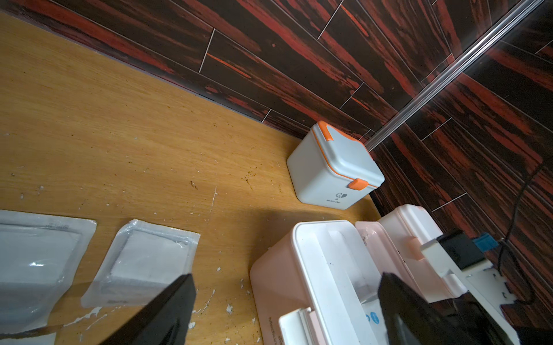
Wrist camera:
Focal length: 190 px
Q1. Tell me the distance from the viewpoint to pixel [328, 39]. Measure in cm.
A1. 50.5 centimetres

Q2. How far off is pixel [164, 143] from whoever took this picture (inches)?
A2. 14.3 inches

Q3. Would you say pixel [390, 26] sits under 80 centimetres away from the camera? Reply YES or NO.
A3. YES

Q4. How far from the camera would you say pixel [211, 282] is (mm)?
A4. 277 millimetres

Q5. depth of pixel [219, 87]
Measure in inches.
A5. 21.1 inches

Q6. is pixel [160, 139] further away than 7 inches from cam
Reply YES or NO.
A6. YES

